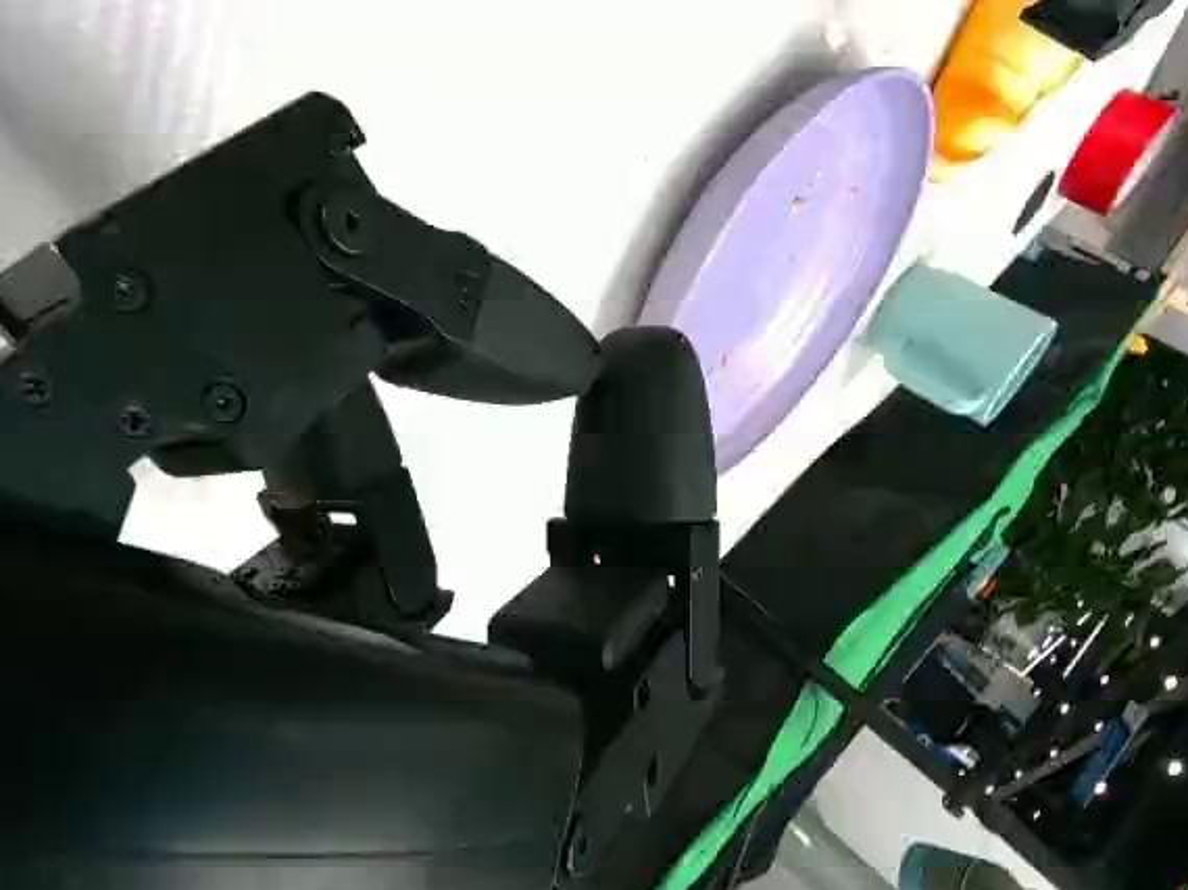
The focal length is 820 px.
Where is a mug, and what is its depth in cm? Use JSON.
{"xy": [957, 344], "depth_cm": 51.2}
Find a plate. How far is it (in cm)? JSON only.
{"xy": [811, 249], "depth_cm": 37.7}
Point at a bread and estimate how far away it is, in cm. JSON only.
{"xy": [997, 71], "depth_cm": 37.0}
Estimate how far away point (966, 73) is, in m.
0.376
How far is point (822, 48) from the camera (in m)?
0.294
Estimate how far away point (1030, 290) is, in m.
1.048
